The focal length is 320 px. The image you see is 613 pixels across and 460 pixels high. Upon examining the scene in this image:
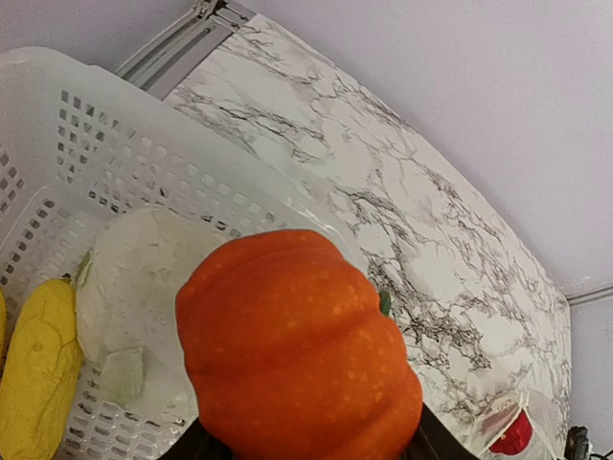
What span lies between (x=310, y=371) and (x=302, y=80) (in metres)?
0.390

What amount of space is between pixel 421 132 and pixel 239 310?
0.518m

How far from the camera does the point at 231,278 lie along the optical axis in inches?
2.97

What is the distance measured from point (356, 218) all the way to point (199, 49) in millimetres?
271

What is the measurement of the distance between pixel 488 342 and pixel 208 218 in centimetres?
44.7

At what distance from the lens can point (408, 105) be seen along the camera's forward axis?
18.88 inches

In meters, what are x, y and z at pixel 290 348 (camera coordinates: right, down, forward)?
(-0.004, 0.023, 0.064)

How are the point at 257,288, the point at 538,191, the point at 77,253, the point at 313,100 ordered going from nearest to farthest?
the point at 257,288 → the point at 77,253 → the point at 313,100 → the point at 538,191

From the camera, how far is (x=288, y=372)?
0.062 meters

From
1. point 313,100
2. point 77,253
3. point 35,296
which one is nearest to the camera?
point 35,296

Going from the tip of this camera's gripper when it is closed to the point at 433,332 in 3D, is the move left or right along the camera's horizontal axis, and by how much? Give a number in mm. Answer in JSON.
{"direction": "right", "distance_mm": 147}

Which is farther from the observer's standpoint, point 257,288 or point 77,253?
point 77,253

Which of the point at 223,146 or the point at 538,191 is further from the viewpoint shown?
the point at 538,191

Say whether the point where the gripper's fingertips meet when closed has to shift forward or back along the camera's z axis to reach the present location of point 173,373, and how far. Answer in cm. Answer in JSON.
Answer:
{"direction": "forward", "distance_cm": 4.7}

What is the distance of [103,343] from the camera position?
5.40 inches

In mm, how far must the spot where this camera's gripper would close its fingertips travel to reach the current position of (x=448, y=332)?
347

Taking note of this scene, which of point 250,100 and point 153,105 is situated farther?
point 250,100

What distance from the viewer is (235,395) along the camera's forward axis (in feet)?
0.202

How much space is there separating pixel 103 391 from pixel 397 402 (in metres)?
0.153

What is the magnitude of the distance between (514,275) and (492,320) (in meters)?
0.160

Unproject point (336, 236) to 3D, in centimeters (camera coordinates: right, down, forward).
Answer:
(1.4, 0.0, 18.5)

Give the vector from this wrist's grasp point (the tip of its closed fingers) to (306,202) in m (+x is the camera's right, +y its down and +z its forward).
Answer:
(-0.004, -0.072, 0.090)

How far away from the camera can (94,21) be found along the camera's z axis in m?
0.194

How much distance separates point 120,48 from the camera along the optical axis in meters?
0.269

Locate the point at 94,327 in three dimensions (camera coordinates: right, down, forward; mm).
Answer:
(-115, 48, 140)

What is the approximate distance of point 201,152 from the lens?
0.525 feet

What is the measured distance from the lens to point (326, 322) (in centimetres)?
6.7
